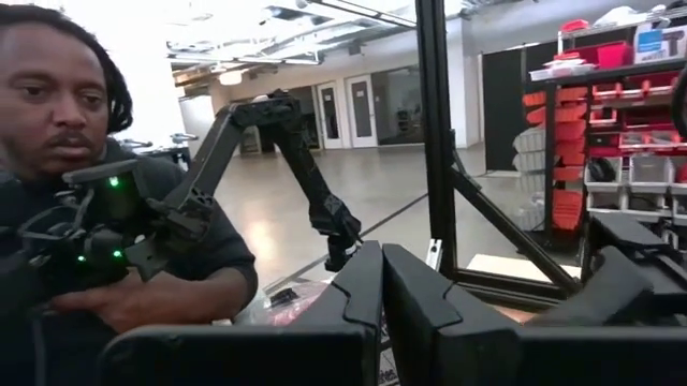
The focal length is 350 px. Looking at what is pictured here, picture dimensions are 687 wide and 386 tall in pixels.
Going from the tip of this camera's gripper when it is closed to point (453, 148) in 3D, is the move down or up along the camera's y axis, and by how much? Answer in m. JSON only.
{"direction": "up", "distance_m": 0.093}

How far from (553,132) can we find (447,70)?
6.504 feet

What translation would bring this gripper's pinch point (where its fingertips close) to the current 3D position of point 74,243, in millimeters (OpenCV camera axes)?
(-308, 35, 269)

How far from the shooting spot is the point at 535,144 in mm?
2294

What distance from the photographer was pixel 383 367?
0.460 metres

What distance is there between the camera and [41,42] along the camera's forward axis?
1.414ft

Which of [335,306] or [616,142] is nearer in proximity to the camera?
[335,306]

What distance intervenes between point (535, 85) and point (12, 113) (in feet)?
8.061

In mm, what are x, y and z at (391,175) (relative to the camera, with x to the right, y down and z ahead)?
(584, -254, 4418)

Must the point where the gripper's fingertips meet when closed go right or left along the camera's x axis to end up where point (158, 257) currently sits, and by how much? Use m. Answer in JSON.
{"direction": "left", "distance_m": 0.237}

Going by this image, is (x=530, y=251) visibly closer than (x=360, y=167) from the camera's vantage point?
Yes

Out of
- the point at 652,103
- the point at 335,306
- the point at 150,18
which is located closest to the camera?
the point at 335,306

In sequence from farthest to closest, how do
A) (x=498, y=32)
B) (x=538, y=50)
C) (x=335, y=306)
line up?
(x=498, y=32), (x=538, y=50), (x=335, y=306)

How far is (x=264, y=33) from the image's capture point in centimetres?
449.1

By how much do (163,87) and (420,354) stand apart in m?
4.434

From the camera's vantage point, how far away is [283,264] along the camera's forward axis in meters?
2.661

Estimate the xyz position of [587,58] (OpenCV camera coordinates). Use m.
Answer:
(1.401, -0.792, 1.991)

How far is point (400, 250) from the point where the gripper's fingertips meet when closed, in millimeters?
14

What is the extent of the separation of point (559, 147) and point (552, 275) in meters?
2.010

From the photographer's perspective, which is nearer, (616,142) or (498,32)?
(616,142)

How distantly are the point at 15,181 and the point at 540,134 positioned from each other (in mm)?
2497

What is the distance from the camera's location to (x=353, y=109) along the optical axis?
16.432 feet

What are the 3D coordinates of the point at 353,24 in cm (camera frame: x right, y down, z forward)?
(11.4, -228.8, 462.8)

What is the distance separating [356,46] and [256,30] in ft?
4.438

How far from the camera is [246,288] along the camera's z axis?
0.594 metres

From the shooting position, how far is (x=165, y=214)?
1.372 ft

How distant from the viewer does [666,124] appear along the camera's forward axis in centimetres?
161.6
